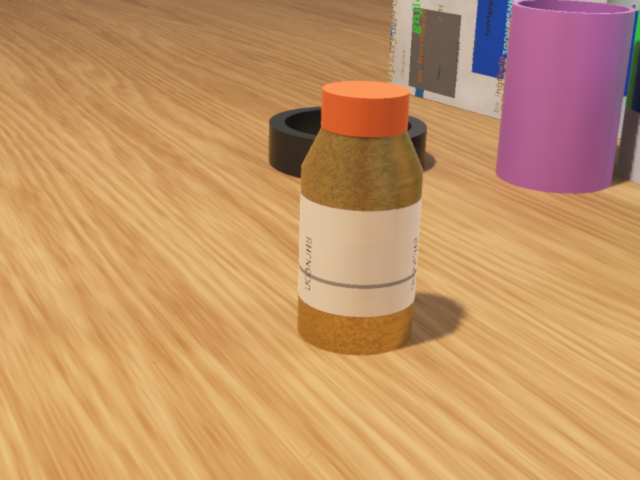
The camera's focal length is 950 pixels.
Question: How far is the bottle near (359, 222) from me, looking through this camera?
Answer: 32.1 cm.

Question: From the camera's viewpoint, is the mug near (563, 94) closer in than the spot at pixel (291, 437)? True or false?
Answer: false

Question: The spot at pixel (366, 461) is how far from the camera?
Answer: Depth: 27.5 cm.

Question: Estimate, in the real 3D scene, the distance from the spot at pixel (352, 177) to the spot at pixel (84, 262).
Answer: The distance is about 15.1 cm.

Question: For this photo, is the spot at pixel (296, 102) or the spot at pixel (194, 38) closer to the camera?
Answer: Should be the spot at pixel (296, 102).

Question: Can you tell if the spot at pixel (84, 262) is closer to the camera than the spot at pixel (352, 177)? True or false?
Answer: false

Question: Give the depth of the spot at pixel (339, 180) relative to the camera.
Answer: Depth: 31.8 cm.

